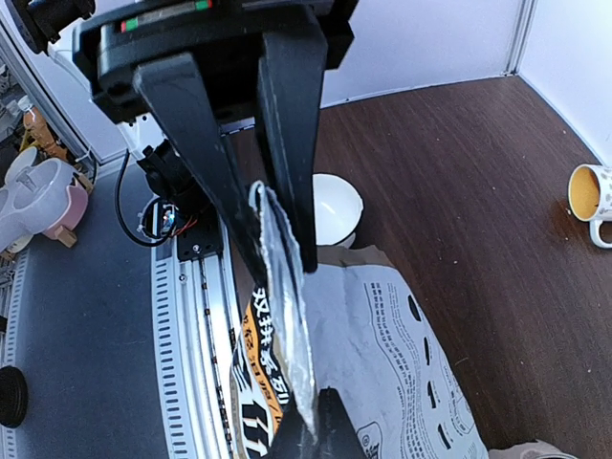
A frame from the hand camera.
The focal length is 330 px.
Quick one: depth of point [528, 68] (mm)? -> approximately 598 millimetres
Which object lies further away from the lens, point [51, 160] or point [320, 58]? -> point [51, 160]
What is the depth value of point [287, 318] (mm)? -> approximately 87 millimetres
depth from camera for point [333, 120]
(in mm) -> approximately 569 millimetres
Could you estimate how far point [402, 211] is from the camera (mm)? -> approximately 450 millimetres
Let me know the depth of point [69, 124]. (in mm) -> approximately 500 millimetres
